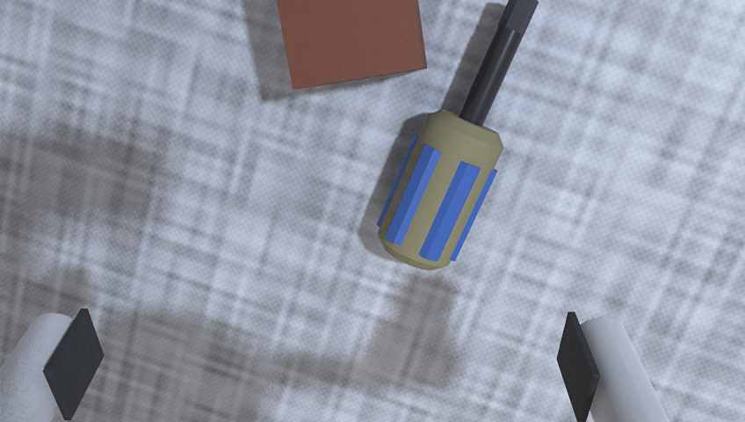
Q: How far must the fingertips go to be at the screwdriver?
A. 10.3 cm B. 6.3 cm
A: B.
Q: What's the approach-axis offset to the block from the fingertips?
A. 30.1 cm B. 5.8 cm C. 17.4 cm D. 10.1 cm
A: B.
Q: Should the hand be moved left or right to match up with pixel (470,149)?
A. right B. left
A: A.
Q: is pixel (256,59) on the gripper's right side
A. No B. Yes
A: A.
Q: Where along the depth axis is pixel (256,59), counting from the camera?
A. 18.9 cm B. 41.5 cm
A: A.
